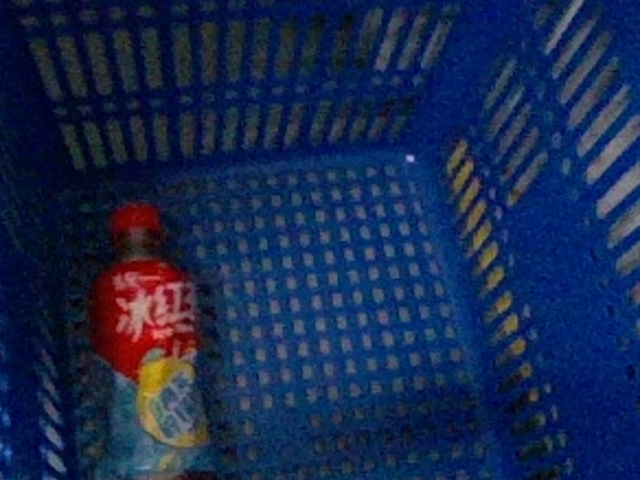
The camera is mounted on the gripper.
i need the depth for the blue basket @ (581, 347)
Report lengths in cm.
46.0 centimeters
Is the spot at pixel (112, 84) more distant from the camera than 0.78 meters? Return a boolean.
False
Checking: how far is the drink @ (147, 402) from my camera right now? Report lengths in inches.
18.3 inches
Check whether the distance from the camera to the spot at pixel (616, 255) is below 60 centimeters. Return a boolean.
True
